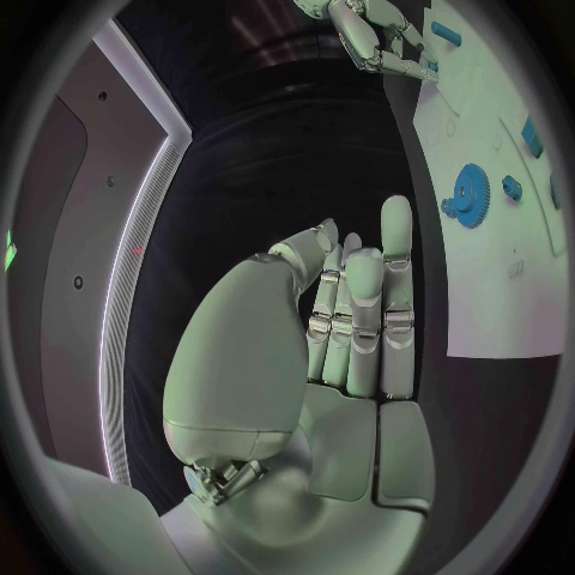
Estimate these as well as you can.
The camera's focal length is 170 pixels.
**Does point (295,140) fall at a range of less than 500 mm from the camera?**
no

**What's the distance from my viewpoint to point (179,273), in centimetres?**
approx. 79.0 cm

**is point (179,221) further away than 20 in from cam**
yes

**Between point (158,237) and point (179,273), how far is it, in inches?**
approx. 16.6 in

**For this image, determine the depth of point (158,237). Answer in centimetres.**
approx. 93.5 cm

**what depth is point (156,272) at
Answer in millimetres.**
approx. 867 mm

